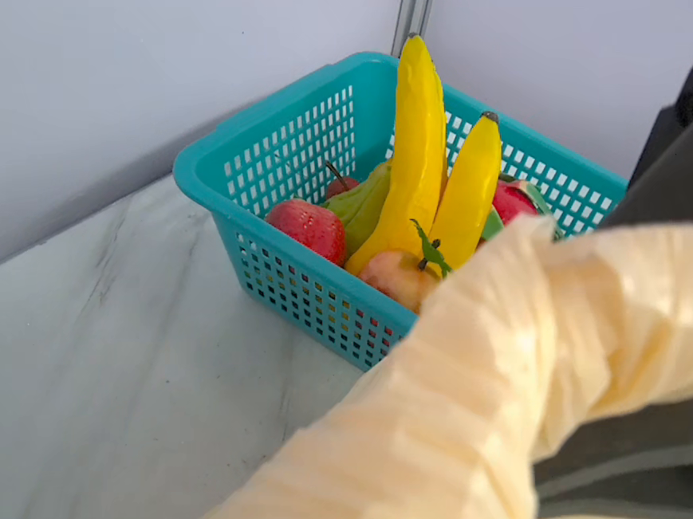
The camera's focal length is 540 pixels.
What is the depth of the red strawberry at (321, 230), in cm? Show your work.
True size ≈ 5.2 cm
Opposite edges: (278, 205), (345, 244)
Size in pixels = √((345 − 278)² + (244 − 205)²) = 78 px
Distance = focal length × true size / size in pixels = 540 × 5.2 / 78 = 36.0 cm
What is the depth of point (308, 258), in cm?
31.6
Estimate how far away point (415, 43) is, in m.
0.369
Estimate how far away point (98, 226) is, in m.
0.429
